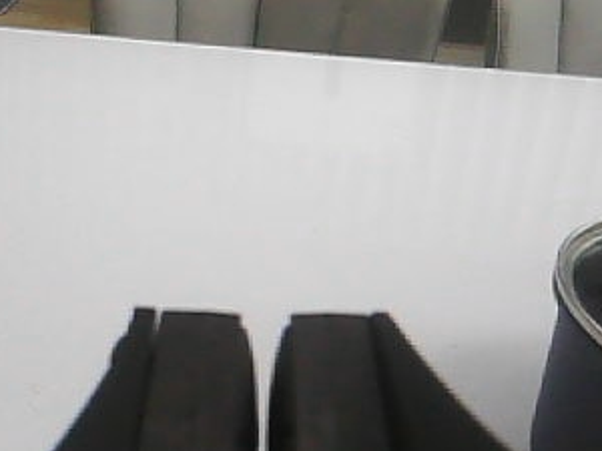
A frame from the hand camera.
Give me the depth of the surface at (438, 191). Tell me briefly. About 0.661 meters from the camera.
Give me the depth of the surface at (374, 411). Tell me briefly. About 0.101 meters from the camera.
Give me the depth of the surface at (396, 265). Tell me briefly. About 0.564 meters from the camera.
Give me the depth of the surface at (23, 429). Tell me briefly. About 0.403 meters from the camera.
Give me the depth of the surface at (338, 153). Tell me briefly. About 0.701 meters from the camera.
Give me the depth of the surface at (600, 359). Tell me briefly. About 0.339 meters from the camera.
